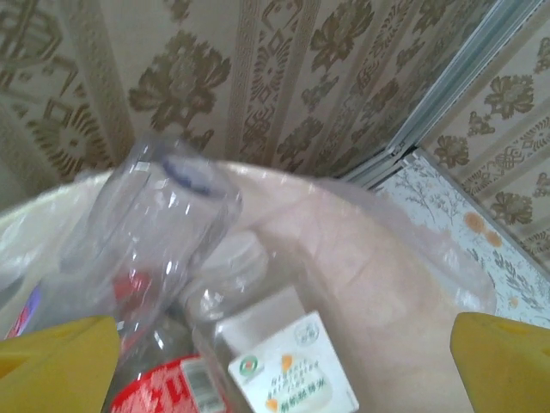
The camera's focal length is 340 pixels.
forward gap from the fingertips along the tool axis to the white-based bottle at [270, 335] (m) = 0.08
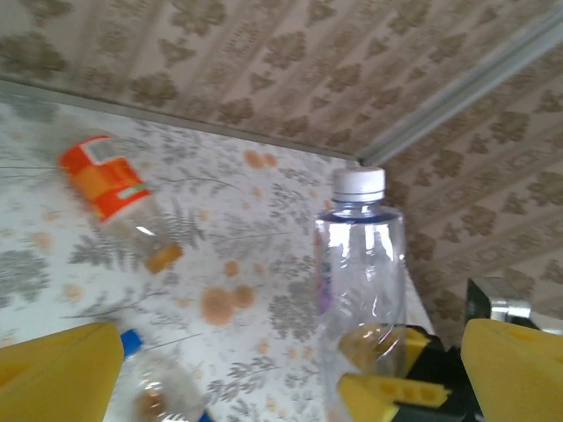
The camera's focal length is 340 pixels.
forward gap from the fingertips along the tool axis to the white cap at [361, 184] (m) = 0.11
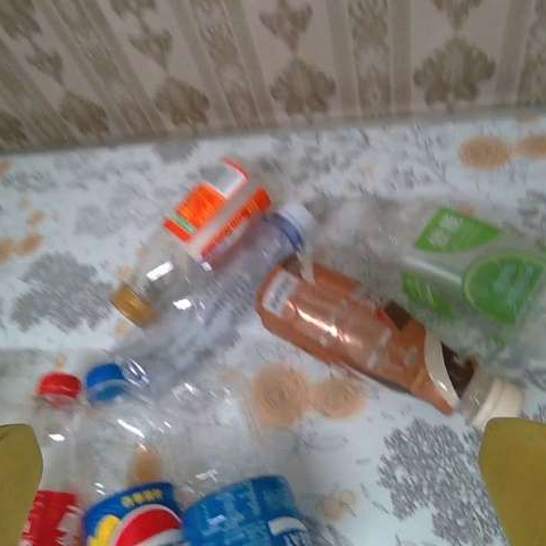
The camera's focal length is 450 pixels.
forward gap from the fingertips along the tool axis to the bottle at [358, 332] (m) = 0.16
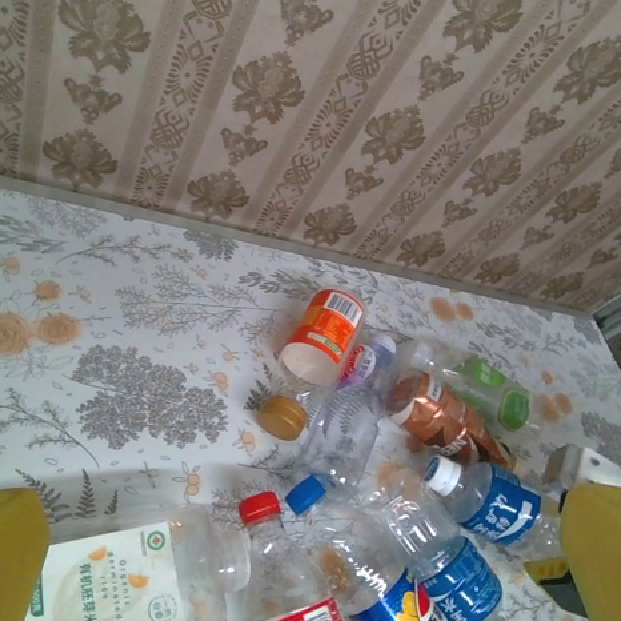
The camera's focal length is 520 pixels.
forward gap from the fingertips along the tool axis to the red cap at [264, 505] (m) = 0.21
